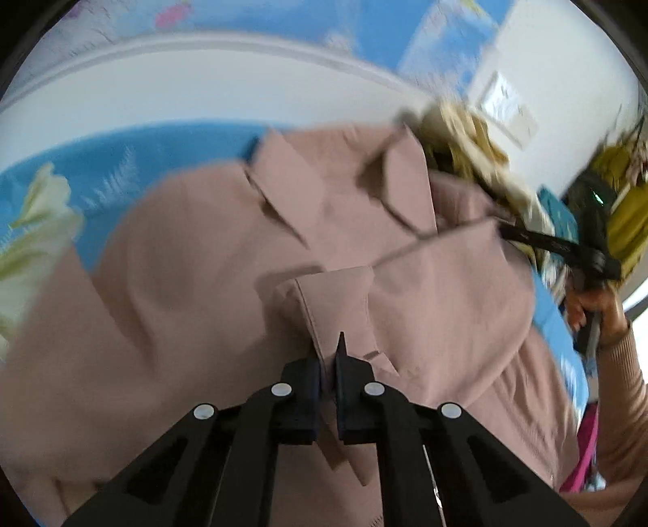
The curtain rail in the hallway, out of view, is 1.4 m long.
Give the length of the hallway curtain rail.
The hallway curtain rail is 1.4 m long.
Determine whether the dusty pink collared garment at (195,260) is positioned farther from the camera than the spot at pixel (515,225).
no
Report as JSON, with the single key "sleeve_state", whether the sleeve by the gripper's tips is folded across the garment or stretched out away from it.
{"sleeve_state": "folded across the garment"}
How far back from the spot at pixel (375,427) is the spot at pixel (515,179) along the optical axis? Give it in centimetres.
22.4 centimetres
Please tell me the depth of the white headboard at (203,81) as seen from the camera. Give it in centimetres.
18.2 centimetres
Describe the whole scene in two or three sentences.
A dusty pink collared garment is spread out on a blue patterned cover, with a black gripper reaching in from the bottom to the fabric. On the right, a person's hand holds another black device whose end is also at the garment. A curved white panel runs behind it, and yellow and cream fabrics are bunched up in the background.
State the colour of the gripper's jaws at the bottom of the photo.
Black
